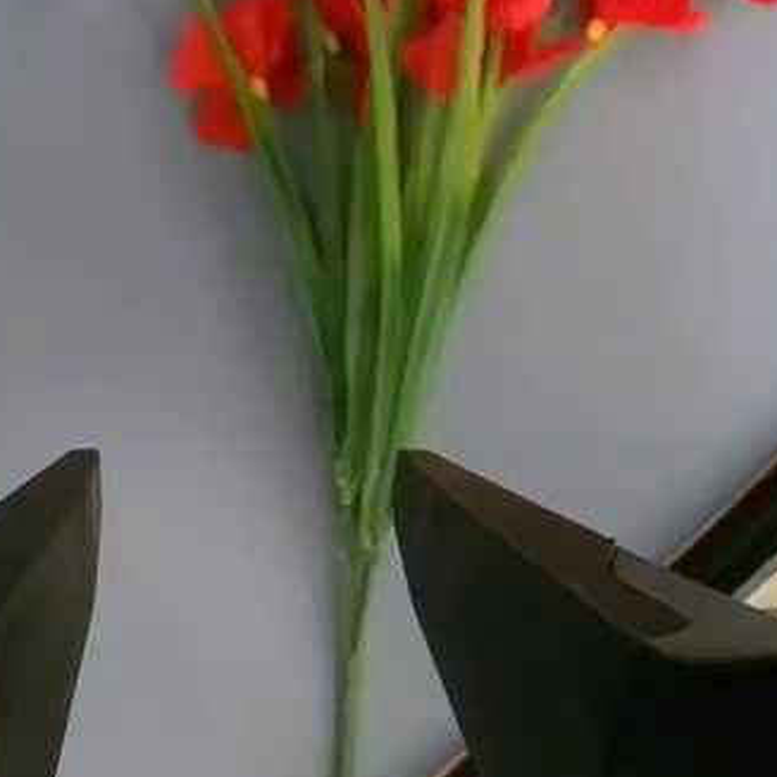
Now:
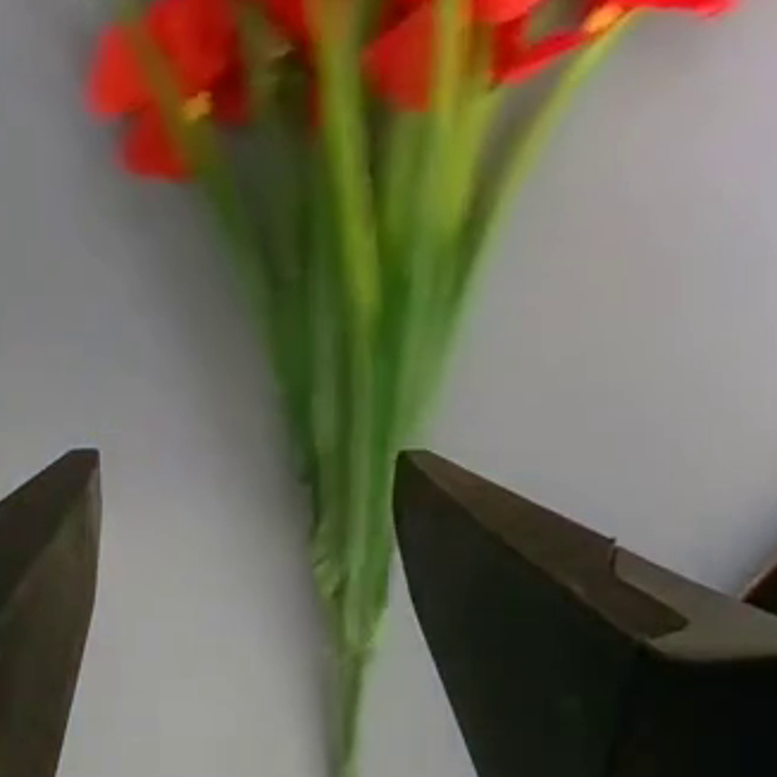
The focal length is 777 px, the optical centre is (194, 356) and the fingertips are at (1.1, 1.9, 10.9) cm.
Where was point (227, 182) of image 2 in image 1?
[278, 154]
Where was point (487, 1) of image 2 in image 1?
[502, 10]
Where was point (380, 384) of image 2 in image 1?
[398, 326]
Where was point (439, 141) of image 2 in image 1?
[459, 125]
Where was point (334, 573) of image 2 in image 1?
[351, 489]
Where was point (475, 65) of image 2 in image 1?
[489, 64]
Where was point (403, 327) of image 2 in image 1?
[421, 279]
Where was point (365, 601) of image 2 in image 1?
[377, 515]
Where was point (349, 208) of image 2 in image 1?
[380, 178]
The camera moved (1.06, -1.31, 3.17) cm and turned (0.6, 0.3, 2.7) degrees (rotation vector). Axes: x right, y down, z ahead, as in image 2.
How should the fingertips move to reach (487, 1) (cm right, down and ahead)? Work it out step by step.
In image 1: (502, 10)
Lens distortion: small
Corrected for the turn = (502, 10) rotated by (-0.6, -0.3, -2.7) degrees = (480, 6)
Parallax in x = 480 - 487 = -7 px, too small to triangulate
Depth by eye ≈ 13.2 cm
Right of the camera = (x - centre x) * depth / focal length = (487 - 194) * 13.2 / 777 = 5.0 cm
Down from the camera = (y - centre y) * depth / focal length = (1 - 356) * 13.2 / 777 = -6.0 cm
From the fingertips = (right, down, depth) - fingertips = (5.0, -6.0, 13.2) - (1.1, 1.9, 10.9) = (3.9, -7.9, 2.3) cm
Between the fingers? no
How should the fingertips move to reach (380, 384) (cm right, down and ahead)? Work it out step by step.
In image 1: (398, 326)
Lens distortion: small
Corrected for the turn = (398, 326) rotated by (-0.6, -0.3, -2.7) degrees = (392, 325)
Parallax in y = 325 - 384 = -59 px
Pixels from centre = 325 - 356 = -31 px
Depth = (focal length * move down - pixels from centre * move ahead) / parallax = (777 * (-1.31) - (-31) * 3.17) / (-59) = (-1017.87 - (-98.27)) / (-59) = -919.6 / (-59) = 15.6 cm
Right of the camera = (x - centre x) * depth / focal length = (380 - 194) * 15.6 / 777 = 3.7 cm
Down from the camera = (y - centre y) * depth / focal length = (384 - 356) * 15.6 / 777 = 0.6 cm
From the fingertips = (right, down, depth) - fingertips = (3.7, 0.6, 15.6) - (1.1, 1.9, 10.9) = (2.6, -1.3, 4.7) cm
Between the fingers? no
